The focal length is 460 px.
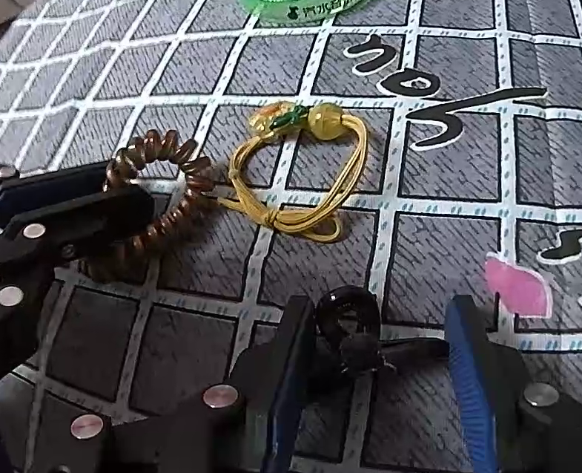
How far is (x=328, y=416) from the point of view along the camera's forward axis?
0.123 metres

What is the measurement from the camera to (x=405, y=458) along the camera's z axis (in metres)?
0.112

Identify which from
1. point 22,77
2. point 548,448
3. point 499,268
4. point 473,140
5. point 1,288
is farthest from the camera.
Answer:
point 22,77

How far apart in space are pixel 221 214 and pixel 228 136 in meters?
0.034

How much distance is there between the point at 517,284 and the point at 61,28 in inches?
12.50

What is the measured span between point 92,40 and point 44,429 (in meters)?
0.216

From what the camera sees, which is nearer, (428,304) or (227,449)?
(227,449)

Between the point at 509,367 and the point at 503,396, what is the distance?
0.010m

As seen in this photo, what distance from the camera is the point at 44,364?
15.5 centimetres

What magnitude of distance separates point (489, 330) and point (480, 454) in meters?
0.061

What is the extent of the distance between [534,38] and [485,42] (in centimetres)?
2.4

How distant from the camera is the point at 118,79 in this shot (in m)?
0.215

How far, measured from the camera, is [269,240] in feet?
0.502

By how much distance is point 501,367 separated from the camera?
8.1 centimetres

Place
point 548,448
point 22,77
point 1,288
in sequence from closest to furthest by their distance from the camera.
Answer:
point 548,448 → point 1,288 → point 22,77

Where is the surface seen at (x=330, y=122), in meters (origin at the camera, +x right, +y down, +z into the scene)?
(0.013, -0.040, 0.157)

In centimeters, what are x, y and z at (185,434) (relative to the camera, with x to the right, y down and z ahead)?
(-1.8, 3.3, 7.0)

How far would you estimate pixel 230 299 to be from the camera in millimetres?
148

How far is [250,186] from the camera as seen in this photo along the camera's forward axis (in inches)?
6.50

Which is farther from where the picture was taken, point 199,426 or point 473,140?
point 473,140

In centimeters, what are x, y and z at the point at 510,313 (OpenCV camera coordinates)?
(6.3, 2.4, 12.2)

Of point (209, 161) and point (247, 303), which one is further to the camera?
point (209, 161)

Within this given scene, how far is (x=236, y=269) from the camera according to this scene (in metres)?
0.151
